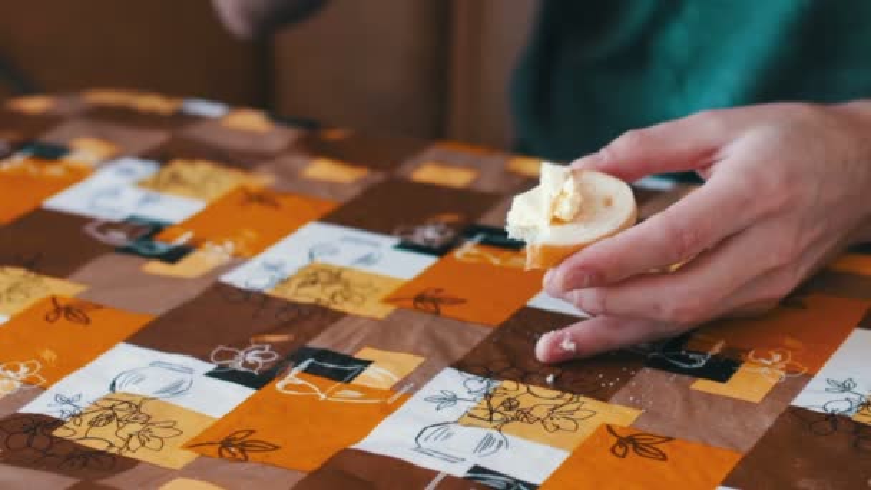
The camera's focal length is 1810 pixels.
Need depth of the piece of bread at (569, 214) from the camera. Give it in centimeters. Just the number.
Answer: 83.1
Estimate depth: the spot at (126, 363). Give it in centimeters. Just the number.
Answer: 86.2
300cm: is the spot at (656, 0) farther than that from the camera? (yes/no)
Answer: No.
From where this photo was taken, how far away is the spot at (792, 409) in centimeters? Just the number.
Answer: 81.1
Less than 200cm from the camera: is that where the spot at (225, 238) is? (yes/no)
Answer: Yes.
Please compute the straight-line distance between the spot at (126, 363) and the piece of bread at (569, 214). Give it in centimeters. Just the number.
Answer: 22.2
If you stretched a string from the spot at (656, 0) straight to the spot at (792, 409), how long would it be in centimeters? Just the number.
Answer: 44.4
